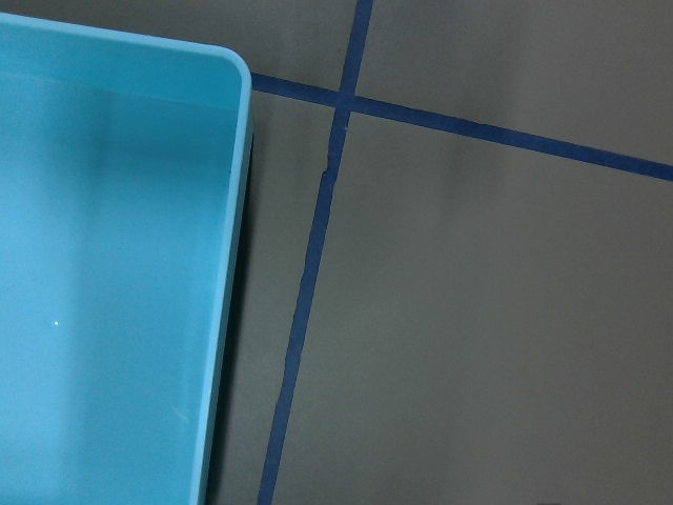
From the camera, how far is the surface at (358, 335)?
The surface at (358, 335) has a depth from the camera of 33.3cm.
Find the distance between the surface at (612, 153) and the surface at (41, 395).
In the real scene, the surface at (612, 153) and the surface at (41, 395) are separated by 41.7cm, point to point.
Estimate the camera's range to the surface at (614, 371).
As far as I can tell, the surface at (614, 371) is 34.7cm from the camera.
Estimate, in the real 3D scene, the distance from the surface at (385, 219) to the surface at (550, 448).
Taking depth into account, the surface at (385, 219) and the surface at (550, 448) are 20.5cm apart.
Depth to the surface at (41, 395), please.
The surface at (41, 395) is at a depth of 32.2cm.
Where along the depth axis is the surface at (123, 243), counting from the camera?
The z-distance from the camera to the surface at (123, 243) is 31.5cm.
